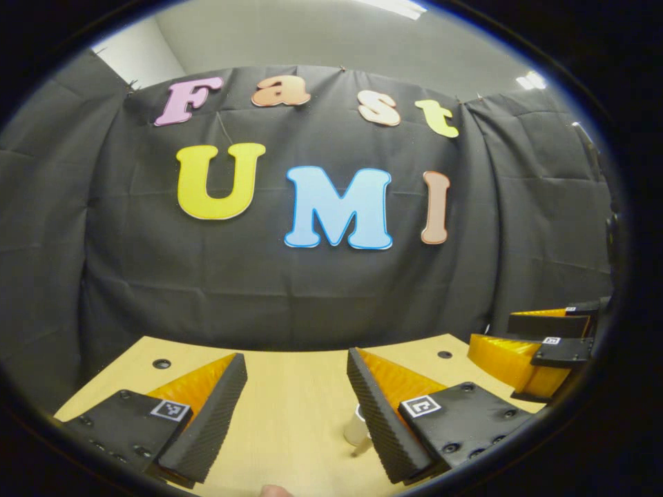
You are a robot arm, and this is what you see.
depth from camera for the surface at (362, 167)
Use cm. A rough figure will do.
73 cm

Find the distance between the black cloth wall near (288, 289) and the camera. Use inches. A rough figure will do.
27 in

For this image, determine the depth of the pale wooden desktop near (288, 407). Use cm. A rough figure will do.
37 cm

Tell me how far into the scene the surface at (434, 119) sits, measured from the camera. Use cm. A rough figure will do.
80 cm

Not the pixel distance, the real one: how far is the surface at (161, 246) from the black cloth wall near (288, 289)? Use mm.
456 mm

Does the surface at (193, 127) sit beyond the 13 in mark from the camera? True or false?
true

